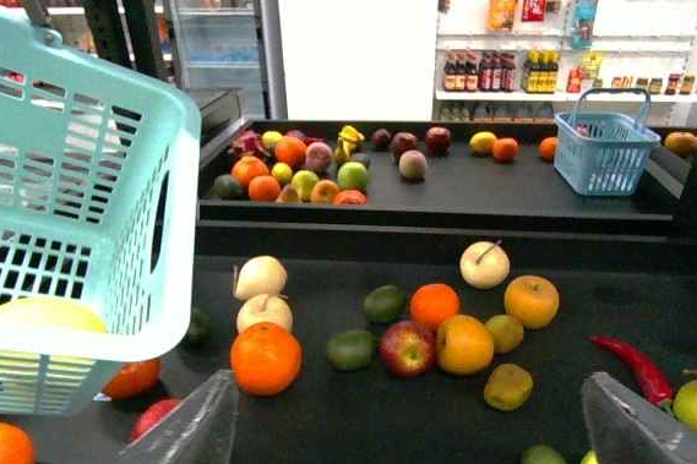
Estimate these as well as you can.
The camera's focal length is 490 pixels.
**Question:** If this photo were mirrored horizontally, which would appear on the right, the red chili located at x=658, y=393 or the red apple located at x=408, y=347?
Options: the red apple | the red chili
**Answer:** the red apple

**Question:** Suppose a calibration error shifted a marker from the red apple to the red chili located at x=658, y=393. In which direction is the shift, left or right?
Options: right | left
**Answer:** right

